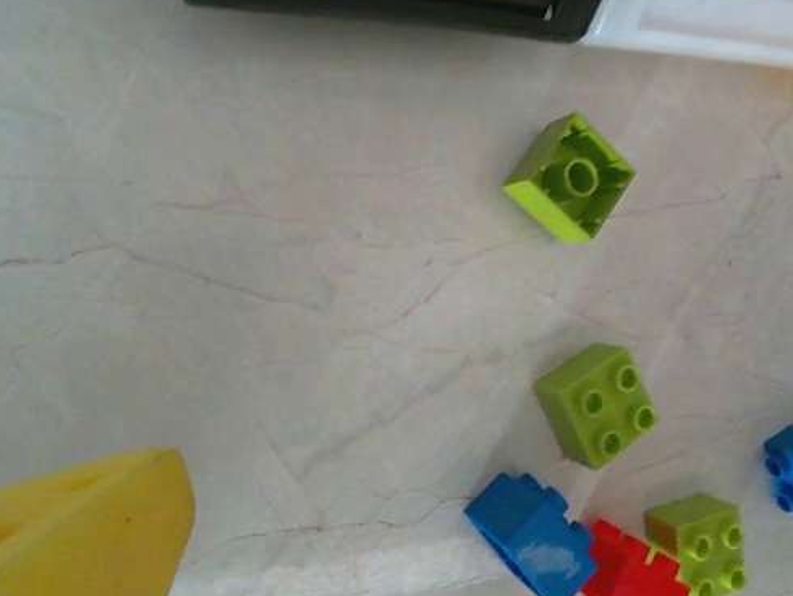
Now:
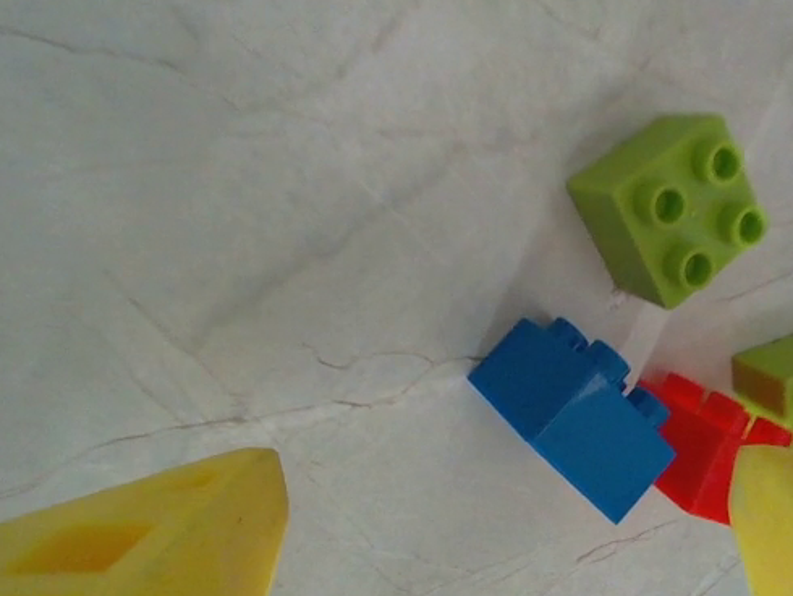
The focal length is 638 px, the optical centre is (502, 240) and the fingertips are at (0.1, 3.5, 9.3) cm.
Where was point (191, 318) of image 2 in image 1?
[303, 457]
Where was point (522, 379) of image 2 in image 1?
[499, 510]
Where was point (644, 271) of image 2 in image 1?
[579, 444]
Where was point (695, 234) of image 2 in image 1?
[610, 421]
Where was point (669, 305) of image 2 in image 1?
[595, 467]
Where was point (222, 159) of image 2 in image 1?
[334, 362]
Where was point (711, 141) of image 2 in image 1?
[620, 364]
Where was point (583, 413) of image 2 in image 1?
[537, 532]
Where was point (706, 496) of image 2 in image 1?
out of view
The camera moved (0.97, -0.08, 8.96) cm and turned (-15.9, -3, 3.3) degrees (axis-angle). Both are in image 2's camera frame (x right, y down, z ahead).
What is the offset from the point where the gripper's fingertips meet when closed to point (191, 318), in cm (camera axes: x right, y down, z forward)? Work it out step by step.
In image 1: (303, 457)
Lens distortion: small
Corrected for the turn = (303, 457) rotated by (15.9, 3, -3.3) degrees = (356, 280)
Shift in x = 356 - 191 = 165 px
Pixels from centre = 356 - 502 = -146 px
Depth = (focal length * move right - pixels from centre * move ahead) / shift = (638 * 0.97 - (-146) * 8.96) / 165 = (618.86 - (-1308.16)) / 165 = 1927.02 / 165 = 11.7 cm
Right of the camera = (x - centre x) * depth / focal length = (191 - 502) * 11.7 / 638 = -5.7 cm
Down from the camera = (y - centre y) * depth / focal length = (318 - 240) * 11.7 / 638 = 1.4 cm
From the fingertips = (right, down, depth) - fingertips = (-5.7, 1.4, 11.7) - (0.1, 3.5, 9.3) = (-5.8, -2.1, 2.4) cm
Between the fingers? no
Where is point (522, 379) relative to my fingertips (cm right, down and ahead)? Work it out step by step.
In image 1: (499, 510)
Lens distortion: small
Corrected for the turn = (499, 510) rotated by (15.9, 3, -3.3) degrees = (541, 318)
Shift in y = 318 - 379 = -61 px
Pixels from centre = 318 - 240 = 78 px
Depth = (focal length * move down - pixels from centre * move ahead) / shift = (638 * (-0.08) - 78 * 8.96) / (-61) = (-51.04 - 698.88) / (-61) = -749.92 / (-61) = 12.3 cm
Right of the camera = (x - centre x) * depth / focal length = (522 - 502) * 12.3 / 638 = 0.4 cm
Down from the camera = (y - centre y) * depth / focal length = (379 - 240) * 12.3 / 638 = 2.7 cm
From the fingertips = (right, down, depth) - fingertips = (0.4, 2.7, 12.3) - (0.1, 3.5, 9.3) = (0.3, -0.8, 3.0) cm
Between the fingers? no
